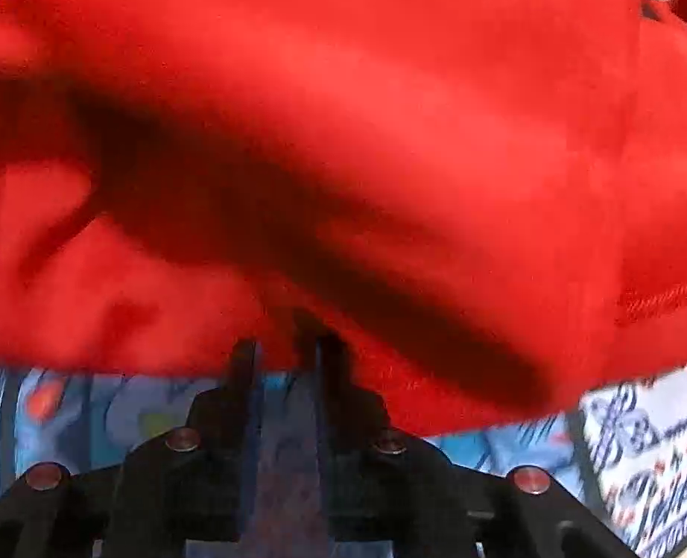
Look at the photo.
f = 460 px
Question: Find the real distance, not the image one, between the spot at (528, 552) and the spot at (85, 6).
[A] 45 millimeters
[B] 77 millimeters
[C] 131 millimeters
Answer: C

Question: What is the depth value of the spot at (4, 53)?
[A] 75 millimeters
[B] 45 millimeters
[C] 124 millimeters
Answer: A

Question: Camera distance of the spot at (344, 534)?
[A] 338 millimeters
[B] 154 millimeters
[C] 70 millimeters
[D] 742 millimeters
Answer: C

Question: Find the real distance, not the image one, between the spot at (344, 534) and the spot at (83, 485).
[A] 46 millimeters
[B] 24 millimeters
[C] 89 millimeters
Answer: A

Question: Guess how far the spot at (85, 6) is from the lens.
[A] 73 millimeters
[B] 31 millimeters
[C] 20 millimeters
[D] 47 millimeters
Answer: A

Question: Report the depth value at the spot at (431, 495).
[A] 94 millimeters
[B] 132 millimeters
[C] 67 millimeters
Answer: C

